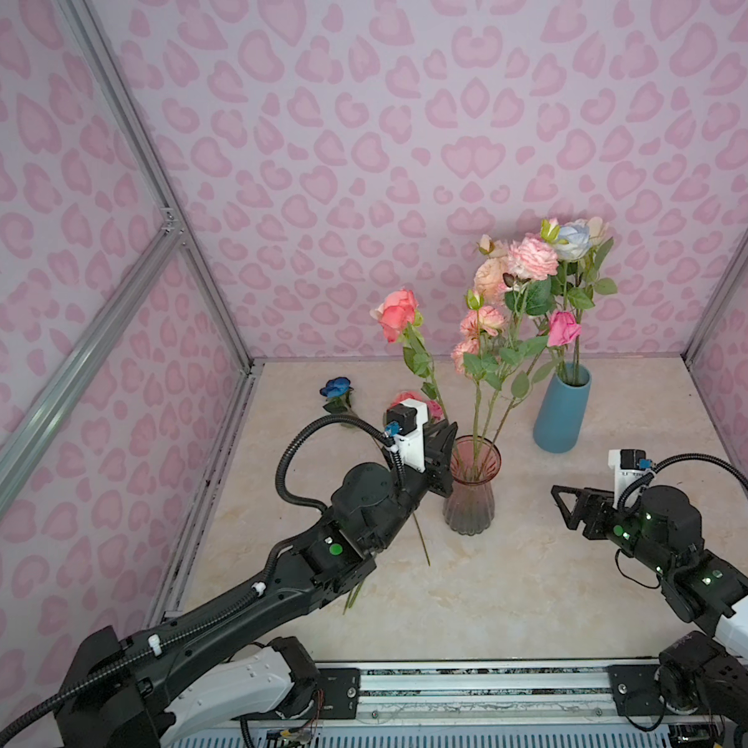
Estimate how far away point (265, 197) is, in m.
0.942
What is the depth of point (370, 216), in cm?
97.4
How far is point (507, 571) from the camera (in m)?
0.878
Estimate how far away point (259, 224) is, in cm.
98.1
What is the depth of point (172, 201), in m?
0.910
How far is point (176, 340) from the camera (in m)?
0.987
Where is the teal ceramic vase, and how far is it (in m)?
(557, 430), 1.039 m
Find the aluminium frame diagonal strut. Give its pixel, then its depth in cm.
(119, 303), 77.2 cm
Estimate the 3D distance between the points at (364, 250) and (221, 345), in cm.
45.2
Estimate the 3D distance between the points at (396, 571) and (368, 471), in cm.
42.1
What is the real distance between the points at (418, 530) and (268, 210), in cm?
72.0
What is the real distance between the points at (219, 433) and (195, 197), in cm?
53.6
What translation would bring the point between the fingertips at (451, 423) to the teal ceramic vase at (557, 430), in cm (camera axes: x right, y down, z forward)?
24.1, 3.4, 34.3
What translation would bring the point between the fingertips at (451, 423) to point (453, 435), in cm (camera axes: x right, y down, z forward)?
0.3, 1.7, -1.2
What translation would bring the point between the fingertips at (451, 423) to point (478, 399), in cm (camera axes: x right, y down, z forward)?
4.5, -3.6, 7.5
